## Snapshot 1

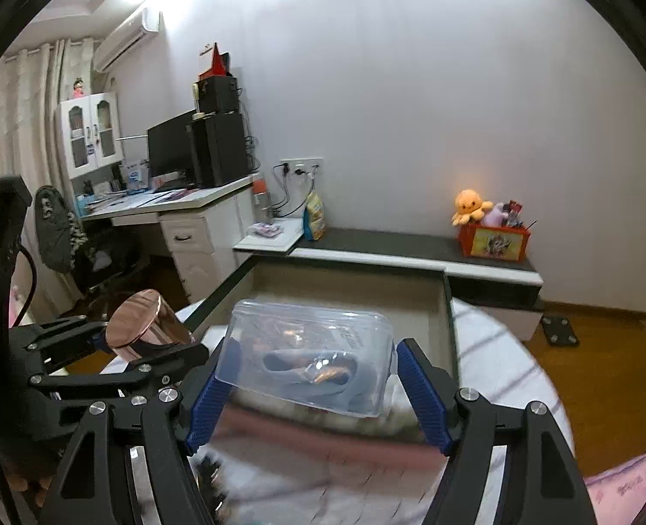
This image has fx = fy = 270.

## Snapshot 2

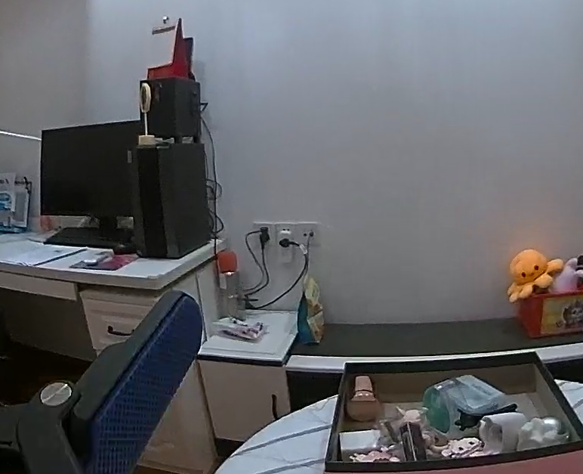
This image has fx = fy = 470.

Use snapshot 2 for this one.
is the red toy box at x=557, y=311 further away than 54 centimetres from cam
Yes
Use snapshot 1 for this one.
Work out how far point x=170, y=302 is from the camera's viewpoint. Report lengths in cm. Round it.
It's about 158 centimetres away.
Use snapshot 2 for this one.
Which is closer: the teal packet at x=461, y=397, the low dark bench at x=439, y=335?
Looks like the teal packet.
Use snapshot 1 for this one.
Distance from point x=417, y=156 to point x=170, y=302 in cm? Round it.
The distance is about 173 centimetres.
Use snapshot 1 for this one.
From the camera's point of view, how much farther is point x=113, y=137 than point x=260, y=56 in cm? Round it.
Just about 46 centimetres.
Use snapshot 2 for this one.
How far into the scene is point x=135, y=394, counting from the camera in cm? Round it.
Its depth is about 9 centimetres.
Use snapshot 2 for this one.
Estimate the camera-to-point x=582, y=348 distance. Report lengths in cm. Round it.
Roughly 123 centimetres from the viewpoint.
